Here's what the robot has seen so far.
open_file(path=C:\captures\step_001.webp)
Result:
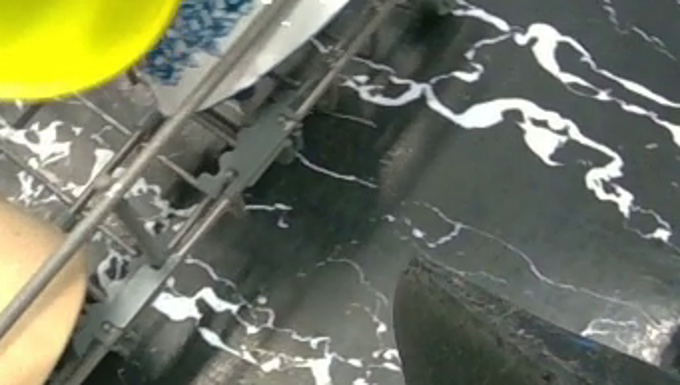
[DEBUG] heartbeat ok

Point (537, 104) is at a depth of 410 millimetres.
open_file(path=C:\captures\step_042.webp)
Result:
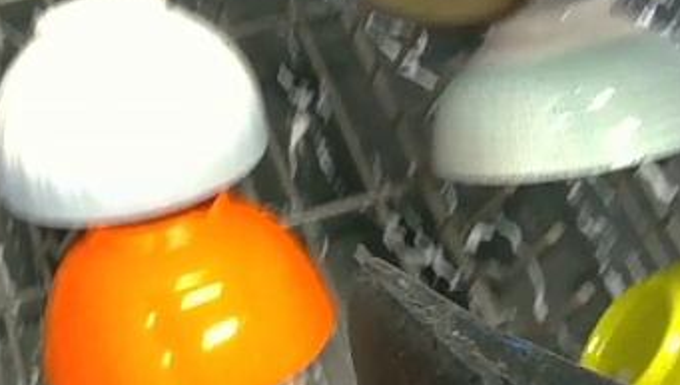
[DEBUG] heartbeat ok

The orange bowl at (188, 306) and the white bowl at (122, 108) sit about 77 millimetres from each other.
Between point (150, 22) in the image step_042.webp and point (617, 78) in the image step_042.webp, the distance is 175 millimetres.
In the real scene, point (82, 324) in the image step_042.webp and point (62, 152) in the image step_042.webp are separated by 63 millimetres, point to point.
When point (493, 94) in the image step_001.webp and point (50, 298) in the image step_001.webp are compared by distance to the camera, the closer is point (50, 298) in the image step_001.webp.
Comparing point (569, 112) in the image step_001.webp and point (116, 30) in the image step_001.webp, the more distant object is point (569, 112) in the image step_001.webp.
